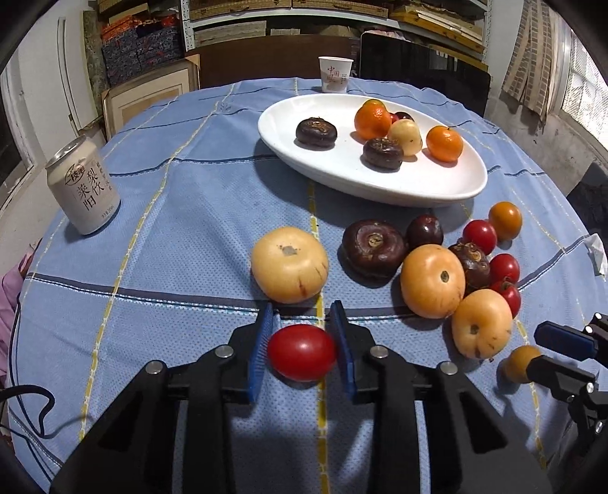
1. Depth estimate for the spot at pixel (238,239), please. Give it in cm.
16.1 centimeters
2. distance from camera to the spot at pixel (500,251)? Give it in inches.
6.2 inches
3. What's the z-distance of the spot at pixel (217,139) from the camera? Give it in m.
0.264 meters
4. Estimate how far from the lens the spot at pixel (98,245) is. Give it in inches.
6.3 inches
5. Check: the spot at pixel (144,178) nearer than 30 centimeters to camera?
yes
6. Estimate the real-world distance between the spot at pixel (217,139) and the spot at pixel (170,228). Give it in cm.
15.7 centimeters
